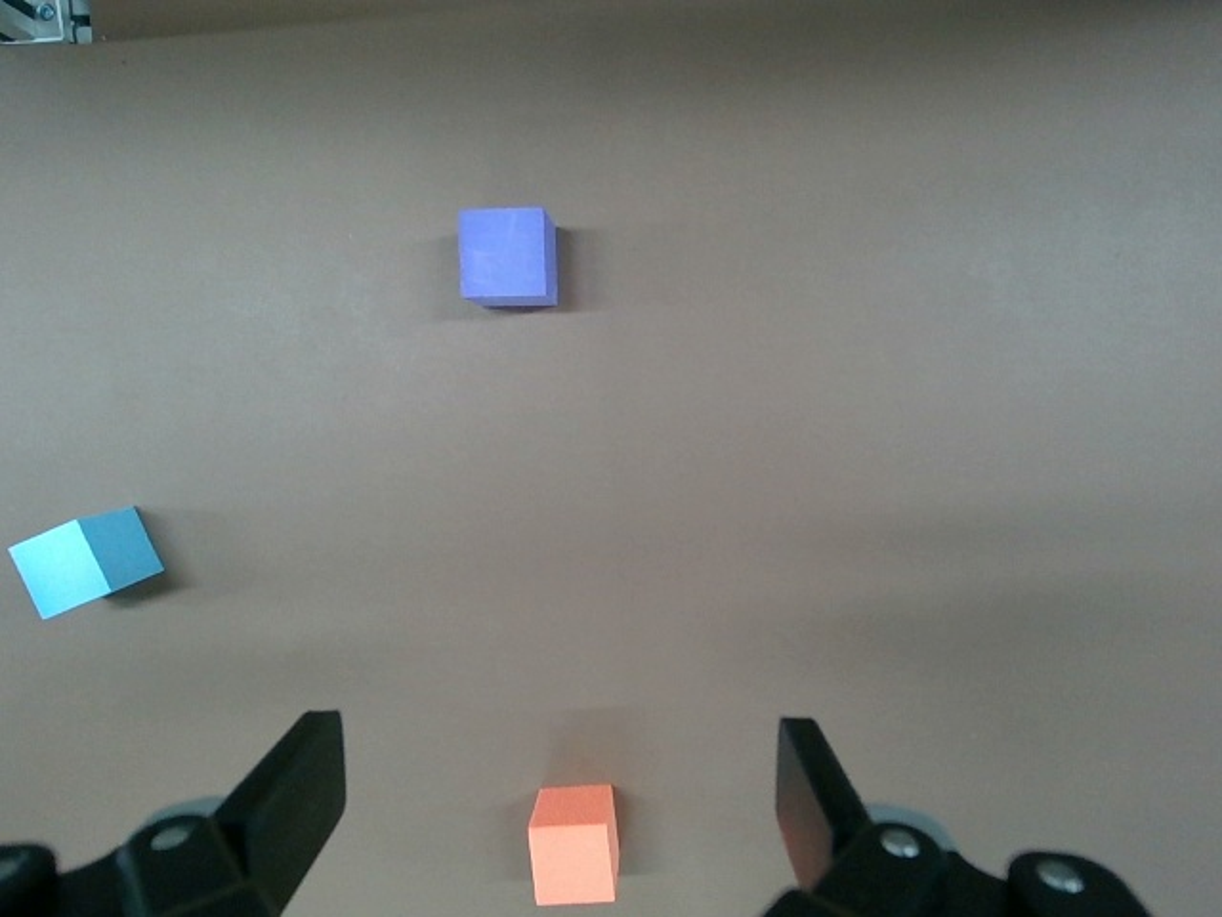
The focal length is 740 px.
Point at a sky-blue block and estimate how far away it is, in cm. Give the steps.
Position in the image: (86, 558)
Endpoints: (71, 523), (102, 596)
Span in pixels = sqrt((102 - 71)^2 + (596 - 523)^2) = 79 px
Physical span: about 5.9 cm
Distance from the camera = focal length * physical span / span in pixels = 740 * 5.9 / 79 = 55.3 cm
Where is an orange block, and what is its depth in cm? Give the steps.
Position in the image: (575, 841)
Endpoints: (529, 847), (617, 843)
Span in pixels = sqrt((617 - 529)^2 + (847 - 843)^2) = 88 px
Physical span: about 6.7 cm
Distance from the camera = focal length * physical span / span in pixels = 740 * 6.7 / 88 = 56.3 cm
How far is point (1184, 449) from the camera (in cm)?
55.7
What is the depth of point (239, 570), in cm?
60.4
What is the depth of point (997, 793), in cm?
59.1
